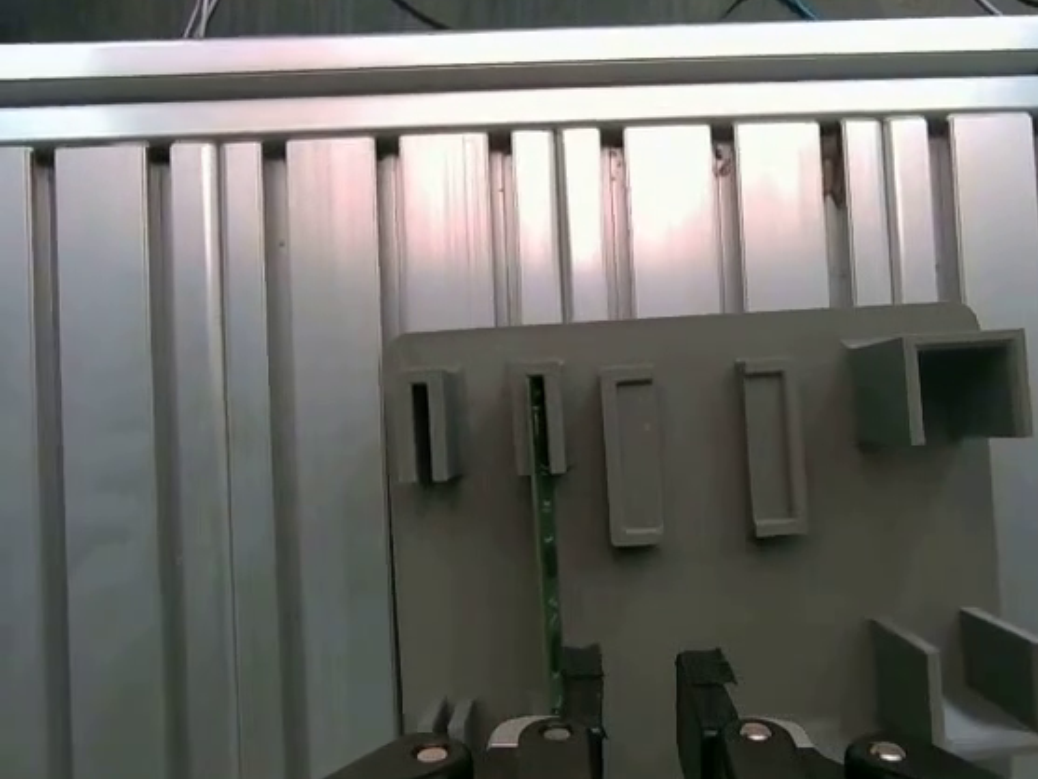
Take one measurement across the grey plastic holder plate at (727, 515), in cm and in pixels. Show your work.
Physical size ≈ 20.6 cm
Opposite edges: (397, 591), (994, 553)
Size in pixels = √((994 − 397)² + (591 − 553)²) = 598 px
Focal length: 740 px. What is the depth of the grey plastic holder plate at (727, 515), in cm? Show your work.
Depth = focal length × physical size / size in pixels = 740 × 20.6 / 598 = 25.5 cm
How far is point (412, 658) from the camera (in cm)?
24.8
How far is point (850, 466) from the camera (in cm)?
25.4
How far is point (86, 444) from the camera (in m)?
0.253
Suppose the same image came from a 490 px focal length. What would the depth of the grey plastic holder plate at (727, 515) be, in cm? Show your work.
Depth = focal length × physical size / size in pixels = 490 × 20.6 / 598 = 16.9 cm
